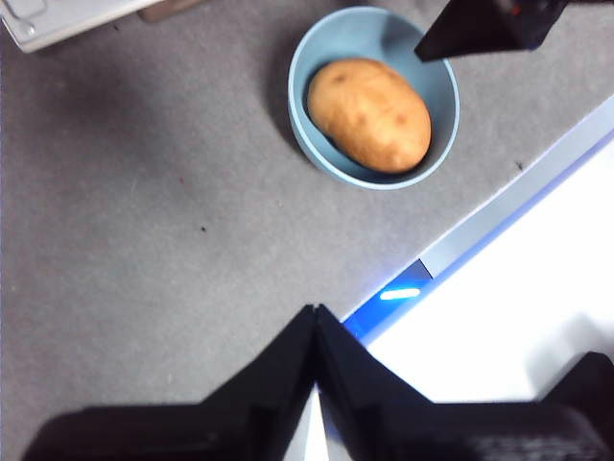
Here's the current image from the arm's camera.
- Need depth of the spot at (33,37) from the camera. Give it in m. Reply in plain English.
- I'd say 0.243 m.
- What's the camera depth reading for the spot at (541,376) (m)? Reply in plain English.
- Depth: 0.364 m.
- Estimate the true distance between the spot at (541,376) and the spot at (113,29). Give it in m. Reply in plain English.
- Roughly 0.421 m in a straight line.
- Farther one, the spot at (114,402) or the spot at (456,303)? Reply in plain English.
- That's the spot at (456,303).
- What's the camera depth reading for the spot at (113,29) (m)? Reply in plain English.
- The spot at (113,29) sits about 0.301 m away.
- Roughly how far is the spot at (114,402) from the spot at (470,255) in the actual scene (m)? Reply in plain English.
- Roughly 0.282 m in a straight line.
- What distance separates the spot at (129,182) from the camera (m)? Reply in plain English.
- The camera is 0.293 m from the spot at (129,182).
